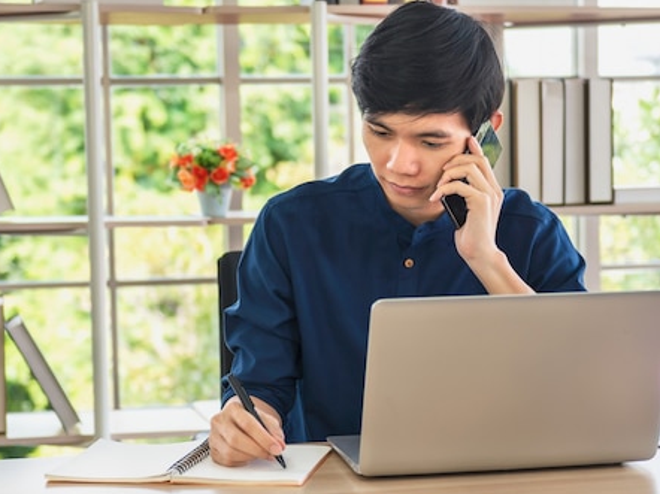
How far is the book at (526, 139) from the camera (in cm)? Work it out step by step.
Opposite edges: (531, 78), (533, 199)
Real size ≈ 30.5 cm
Size in the image = √((533 - 531)² + (199 - 78)²) = 121 px
Focal length ≈ 1260 px
Distance from the camera = focal length · real size / size in the image = 1260 · 30.5 / 121 = 317.6 cm
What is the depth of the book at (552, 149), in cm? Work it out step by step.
Opposite edges: (552, 78), (552, 205)
Real size ≈ 31.9 cm
Size in the image = 205 - 78 = 127 px
Distance from the camera = focal length · real size / size in the image = 1260 · 31.9 / 127 = 316.5 cm
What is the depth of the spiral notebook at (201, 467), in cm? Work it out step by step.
Opposite edges: (63, 462), (320, 464)
Real size ≈ 31.7 cm
Size in the image = √((320 - 63)² + (464 - 462)²) = 257 px
Distance from the camera = focal length · real size / size in the image = 1260 · 31.7 / 257 = 155.4 cm
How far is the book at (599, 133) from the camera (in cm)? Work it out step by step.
Opposite edges: (599, 77), (601, 203)
Real size ≈ 32.0 cm
Size in the image = √((601 - 599)² + (203 - 77)²) = 126 px
Distance from the camera = focal length · real size / size in the image = 1260 · 32.0 / 126 = 320.0 cm
